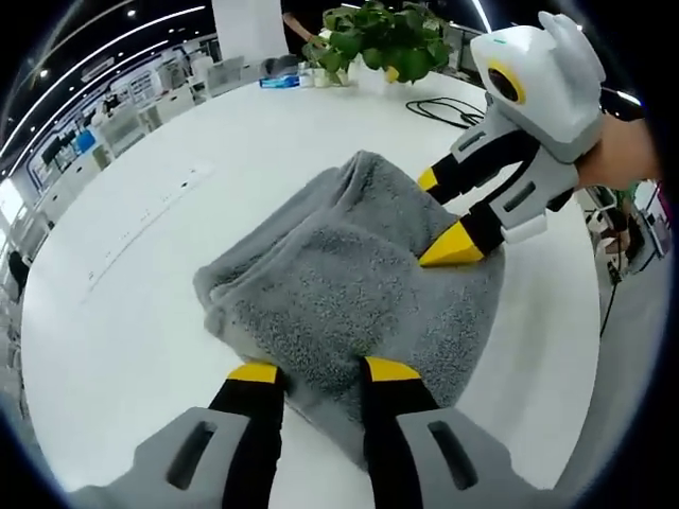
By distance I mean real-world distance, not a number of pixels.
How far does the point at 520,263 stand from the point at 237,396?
257 millimetres

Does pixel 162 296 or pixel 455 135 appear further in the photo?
pixel 455 135

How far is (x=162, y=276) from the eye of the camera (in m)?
0.177

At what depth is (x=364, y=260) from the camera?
143mm

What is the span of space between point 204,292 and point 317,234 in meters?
0.088

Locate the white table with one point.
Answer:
(137, 264)

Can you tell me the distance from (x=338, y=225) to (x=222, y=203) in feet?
0.514

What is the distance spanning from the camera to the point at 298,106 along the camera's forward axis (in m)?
0.415

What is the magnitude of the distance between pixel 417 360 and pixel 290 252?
102 mm

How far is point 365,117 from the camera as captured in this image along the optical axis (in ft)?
1.179

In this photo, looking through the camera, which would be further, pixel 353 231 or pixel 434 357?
pixel 353 231

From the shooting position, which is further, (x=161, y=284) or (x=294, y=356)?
(x=161, y=284)

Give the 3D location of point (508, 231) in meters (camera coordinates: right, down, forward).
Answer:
(0.105, -0.016, 0.102)

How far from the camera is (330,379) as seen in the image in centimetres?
10.3

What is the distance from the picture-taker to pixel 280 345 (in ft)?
0.348

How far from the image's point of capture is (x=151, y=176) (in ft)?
0.987

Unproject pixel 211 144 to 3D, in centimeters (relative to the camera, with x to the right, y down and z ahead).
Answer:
(-22.2, -21.0, 33.3)

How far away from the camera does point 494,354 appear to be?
127mm
